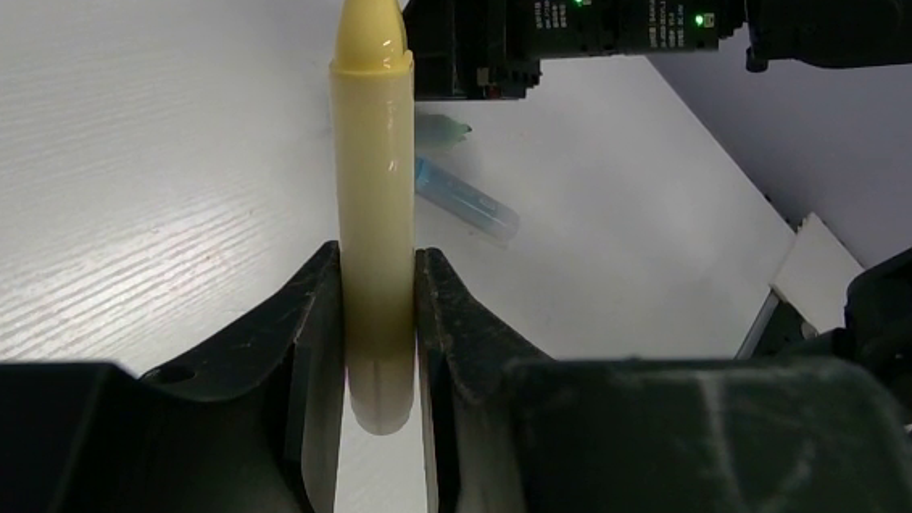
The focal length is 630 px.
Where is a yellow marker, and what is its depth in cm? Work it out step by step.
Position in the image: (373, 66)
Edges: (337, 170), (412, 168)
Size in pixels = √((412 − 337)² + (170 − 168)²) = 75 px
Real size ≈ 1.3 cm
Distance from the camera = focal length × real size ÷ size in pixels = 630 × 1.3 ÷ 75 = 10.9 cm
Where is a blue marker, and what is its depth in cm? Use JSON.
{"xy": [451, 194], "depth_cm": 40.9}
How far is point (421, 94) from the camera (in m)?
0.356
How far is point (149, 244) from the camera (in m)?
0.300
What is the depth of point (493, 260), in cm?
41.2
